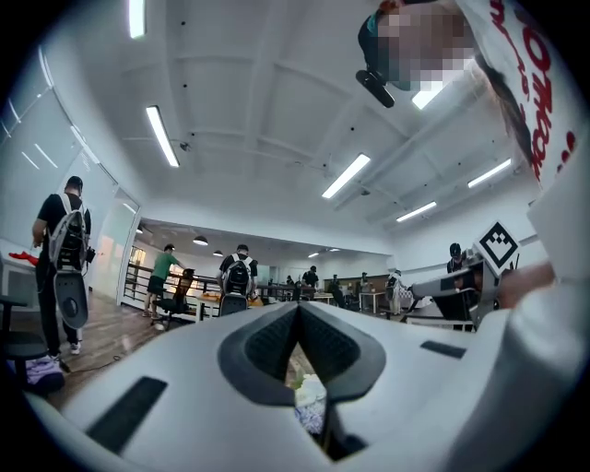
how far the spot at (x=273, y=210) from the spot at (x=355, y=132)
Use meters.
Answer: 2.620 meters
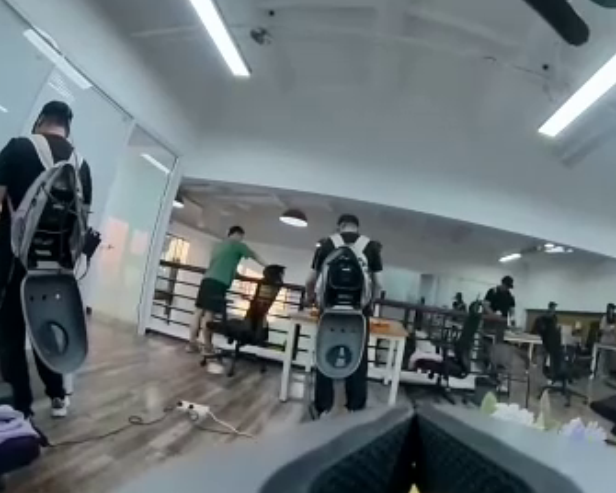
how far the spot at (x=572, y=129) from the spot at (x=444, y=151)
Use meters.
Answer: 1.827 meters
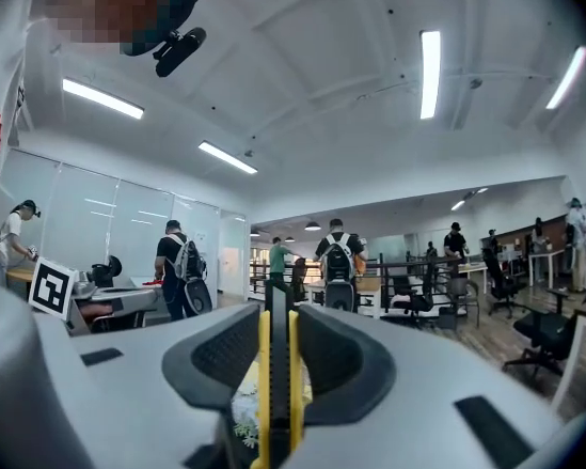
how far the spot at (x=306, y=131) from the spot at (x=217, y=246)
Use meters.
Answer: 3.232 meters
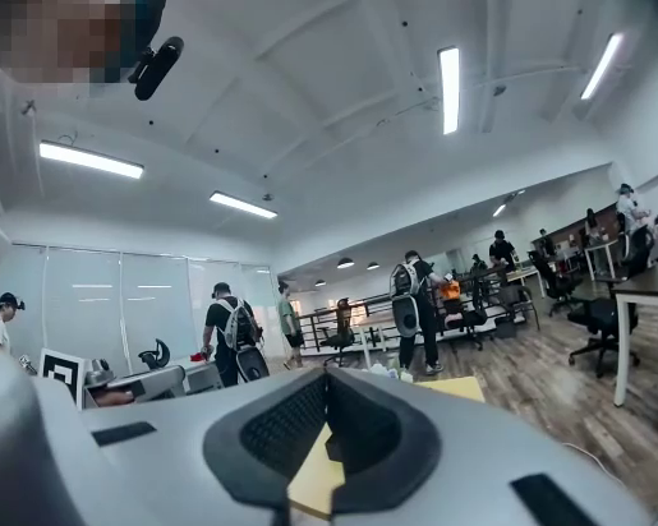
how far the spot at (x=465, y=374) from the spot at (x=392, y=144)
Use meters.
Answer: 3.819 meters
